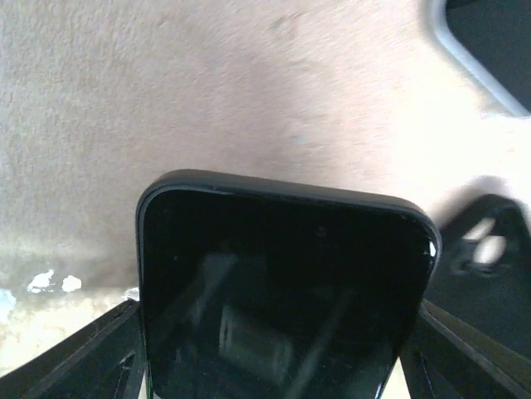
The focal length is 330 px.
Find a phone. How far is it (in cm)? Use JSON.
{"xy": [283, 290], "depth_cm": 8.2}
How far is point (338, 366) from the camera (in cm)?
9.2
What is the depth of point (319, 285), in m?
0.08
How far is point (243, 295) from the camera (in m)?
0.08
